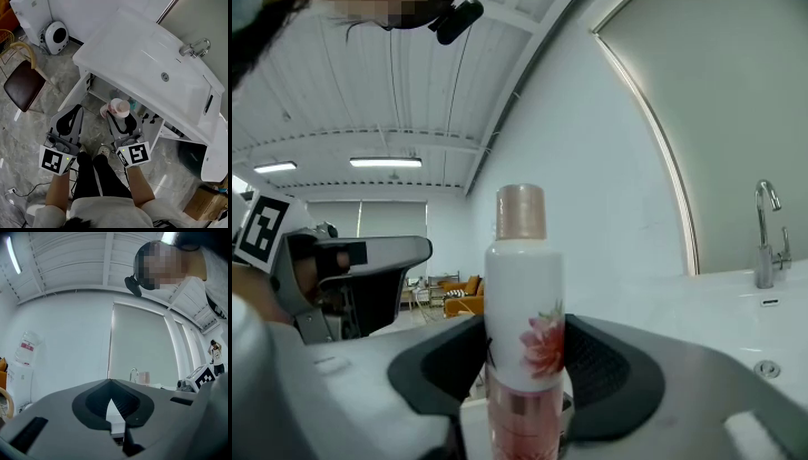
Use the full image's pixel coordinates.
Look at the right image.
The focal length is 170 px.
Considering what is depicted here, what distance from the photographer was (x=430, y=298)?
3381 millimetres

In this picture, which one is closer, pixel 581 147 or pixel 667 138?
pixel 667 138

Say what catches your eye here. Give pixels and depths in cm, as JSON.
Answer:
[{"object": "bottle", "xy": [524, 326], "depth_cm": 7.5}]

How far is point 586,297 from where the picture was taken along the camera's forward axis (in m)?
0.83

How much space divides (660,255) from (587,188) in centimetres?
48.7

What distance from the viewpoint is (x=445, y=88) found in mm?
1537

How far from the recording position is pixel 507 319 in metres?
0.08

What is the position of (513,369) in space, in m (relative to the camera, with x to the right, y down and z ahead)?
(-0.004, 0.075, 0.075)

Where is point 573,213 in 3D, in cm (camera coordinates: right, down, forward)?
(31.1, -10.1, 94.4)

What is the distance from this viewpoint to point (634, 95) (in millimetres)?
580

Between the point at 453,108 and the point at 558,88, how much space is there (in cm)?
155.1

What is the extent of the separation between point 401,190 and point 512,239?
15.850 ft

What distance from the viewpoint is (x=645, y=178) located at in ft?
1.81

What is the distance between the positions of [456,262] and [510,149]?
309.2cm

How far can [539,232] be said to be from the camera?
8.9 centimetres

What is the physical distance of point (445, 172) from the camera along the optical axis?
348.8cm
